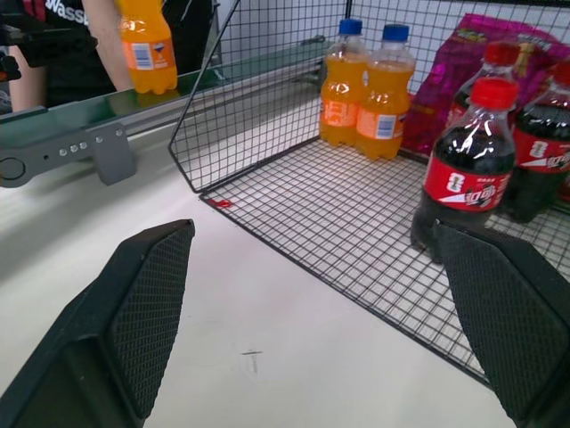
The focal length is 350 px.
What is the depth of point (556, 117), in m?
0.310
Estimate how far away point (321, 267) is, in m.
0.312
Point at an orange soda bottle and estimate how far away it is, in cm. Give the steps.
Location: (145, 31)
Edge pixels: (124, 49), (171, 42)
Size in pixels = √((171 - 124)² + (49 - 42)²) = 48 px
Physical size ≈ 6.0 cm
Distance = focal length · physical size / size in pixels = 350 · 6.0 / 48 = 43.8 cm
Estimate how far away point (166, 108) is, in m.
0.454
